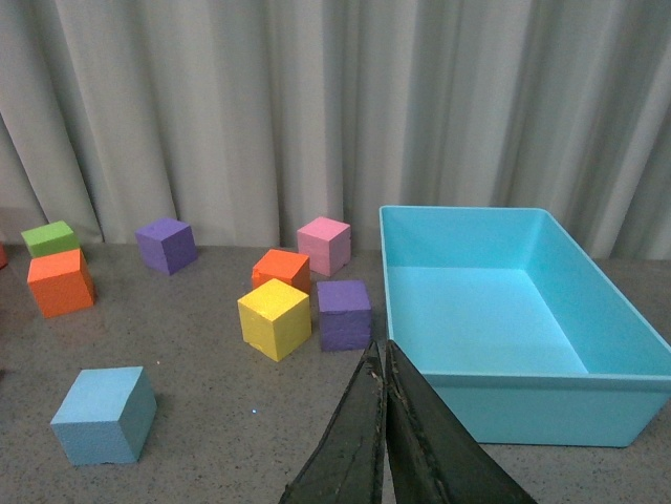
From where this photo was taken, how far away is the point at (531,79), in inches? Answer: Around 23.8 in.
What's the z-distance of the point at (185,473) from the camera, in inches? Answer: 14.3 in or so.
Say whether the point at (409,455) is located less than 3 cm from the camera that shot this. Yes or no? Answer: no
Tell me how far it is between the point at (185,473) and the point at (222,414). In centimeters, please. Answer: 6.4 cm or so.
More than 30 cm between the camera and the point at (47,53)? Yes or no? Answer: yes
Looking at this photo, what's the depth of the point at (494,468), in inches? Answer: Its depth is about 2.5 in.
